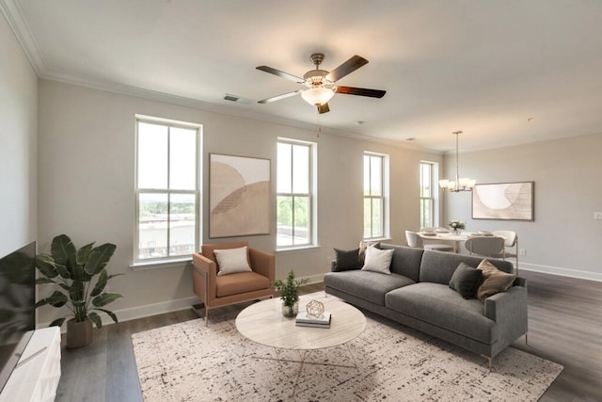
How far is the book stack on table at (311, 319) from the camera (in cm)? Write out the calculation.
Edges: (295, 318), (331, 320)
True size ≈ 29.9 cm
Size in the image = √((331 − 295)² + (320 − 318)²) = 36 px
Focal length ≈ 290 px
Depth = focal length × true size ÷ size in the image = 290 × 29.9 ÷ 36 = 240.9 cm
